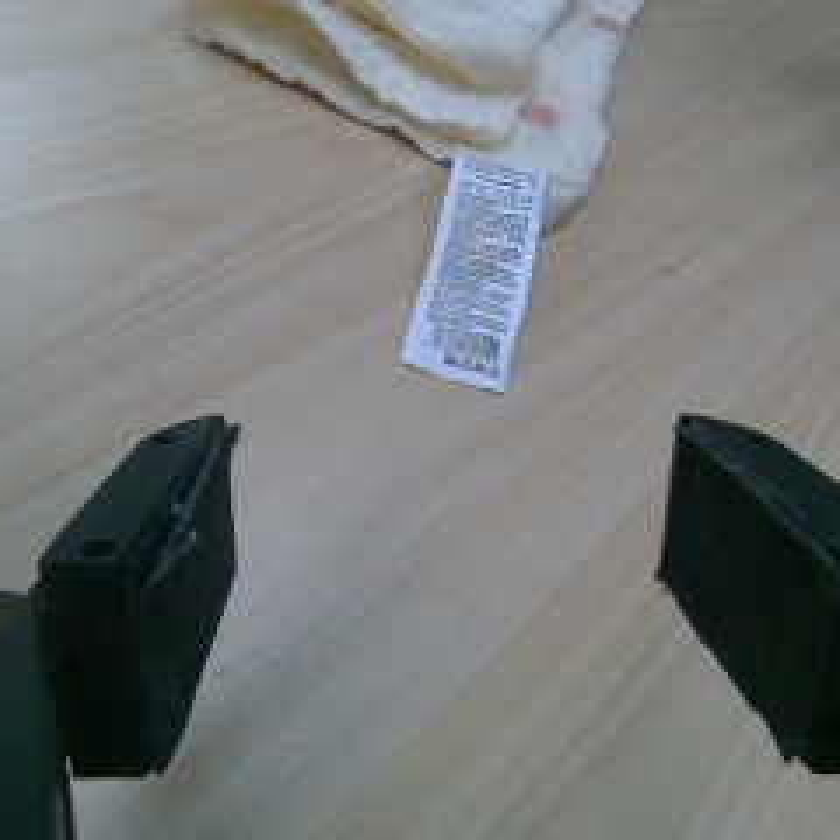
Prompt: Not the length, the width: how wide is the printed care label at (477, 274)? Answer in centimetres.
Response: My estimate is 2.8 centimetres.

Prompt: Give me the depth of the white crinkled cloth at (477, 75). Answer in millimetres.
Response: Around 263 millimetres.

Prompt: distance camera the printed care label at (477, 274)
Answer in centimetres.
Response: 21.4 centimetres from the camera.

